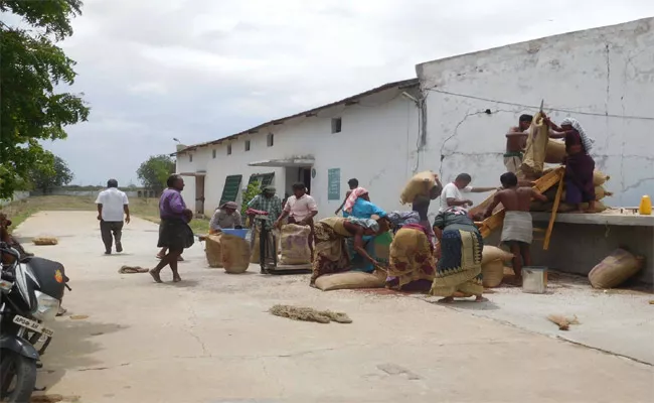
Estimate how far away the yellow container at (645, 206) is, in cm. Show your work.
Edges: (645, 194), (645, 215)
Physical size ≈ 27.5 cm
Size in the image = 215 − 194 = 21 px
Focal length ≈ 620 px
Distance from the camera = focal length × physical size / size in the image = 620 × 27.5 / 21 = 811.9 cm
